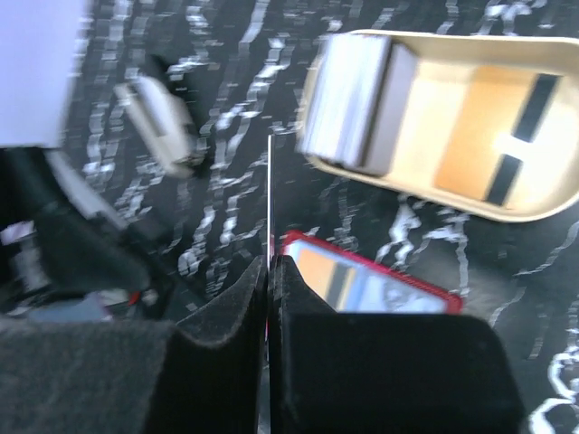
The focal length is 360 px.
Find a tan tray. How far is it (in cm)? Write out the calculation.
Location: (545, 184)
Edges: (442, 203), (449, 36)
Apparent size = √((449 − 442)² + (203 − 36)²) = 167 px
True size ≈ 10.8 cm
Depth = focal length × true size / apparent size = 360 × 10.8 / 167 = 23.3 cm
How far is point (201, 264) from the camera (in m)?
0.411
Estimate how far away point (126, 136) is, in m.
0.490
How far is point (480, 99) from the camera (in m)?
0.242
